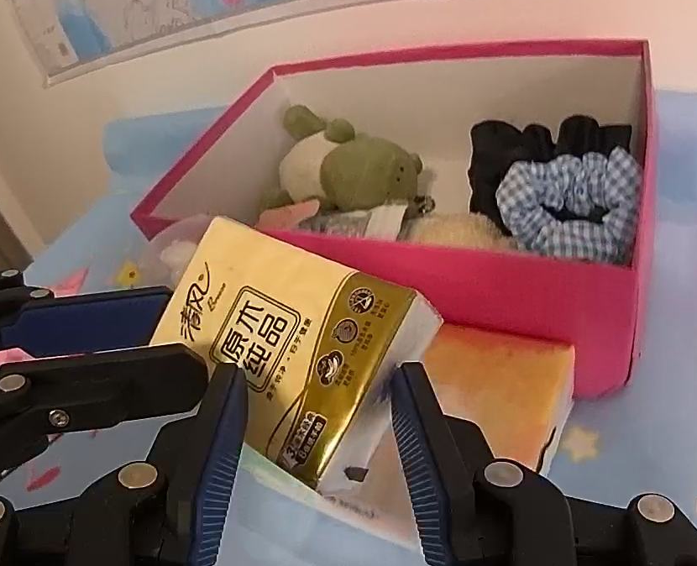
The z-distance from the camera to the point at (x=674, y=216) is 27 cm.
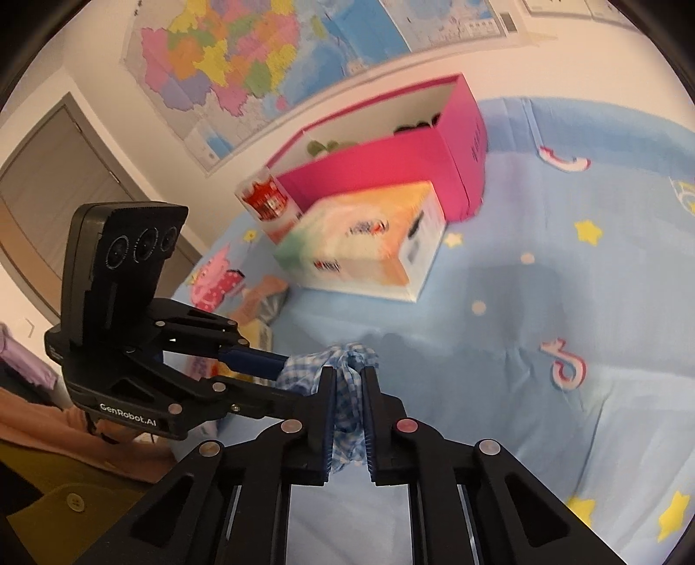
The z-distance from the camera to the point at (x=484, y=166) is 23 cm.
